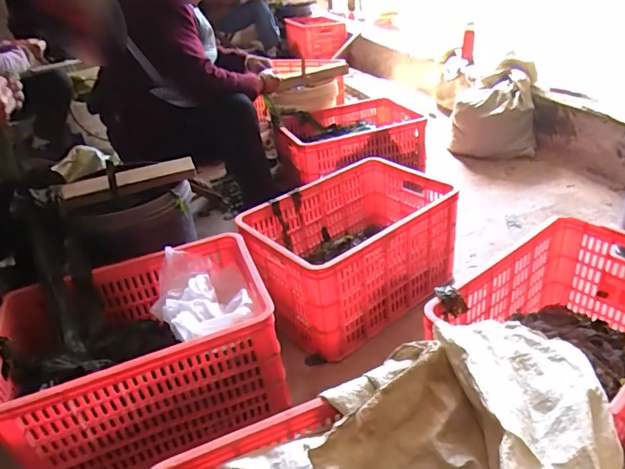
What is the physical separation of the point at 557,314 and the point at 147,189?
111.5 centimetres

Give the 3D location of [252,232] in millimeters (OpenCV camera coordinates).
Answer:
(-150, -3, 1260)

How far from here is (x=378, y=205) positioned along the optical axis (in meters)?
1.617

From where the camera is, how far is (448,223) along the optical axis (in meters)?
1.384

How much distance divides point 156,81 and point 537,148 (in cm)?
173.3

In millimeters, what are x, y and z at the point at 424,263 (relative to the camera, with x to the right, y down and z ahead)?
(326, 85, 1383)

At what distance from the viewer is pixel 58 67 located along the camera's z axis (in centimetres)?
237.6

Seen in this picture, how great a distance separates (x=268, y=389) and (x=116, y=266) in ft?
1.525

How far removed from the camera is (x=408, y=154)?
6.552 ft

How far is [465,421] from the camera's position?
696 mm

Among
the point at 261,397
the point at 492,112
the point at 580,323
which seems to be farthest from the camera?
the point at 492,112

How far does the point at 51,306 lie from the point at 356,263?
0.674 meters

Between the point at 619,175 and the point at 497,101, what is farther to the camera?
the point at 497,101

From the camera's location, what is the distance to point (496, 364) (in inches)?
27.46

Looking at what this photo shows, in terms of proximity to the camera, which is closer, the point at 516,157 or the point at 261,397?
the point at 261,397

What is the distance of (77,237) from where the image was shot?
1.265 m

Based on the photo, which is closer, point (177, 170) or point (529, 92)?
point (177, 170)

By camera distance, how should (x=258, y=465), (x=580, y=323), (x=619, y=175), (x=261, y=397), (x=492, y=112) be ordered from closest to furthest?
(x=258, y=465) < (x=261, y=397) < (x=580, y=323) < (x=619, y=175) < (x=492, y=112)

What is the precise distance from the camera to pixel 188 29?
163.0 centimetres

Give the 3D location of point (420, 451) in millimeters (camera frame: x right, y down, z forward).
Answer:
(154, 309, 670)

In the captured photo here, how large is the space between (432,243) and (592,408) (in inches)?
29.73

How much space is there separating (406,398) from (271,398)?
437 mm

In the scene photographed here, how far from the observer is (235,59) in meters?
1.973
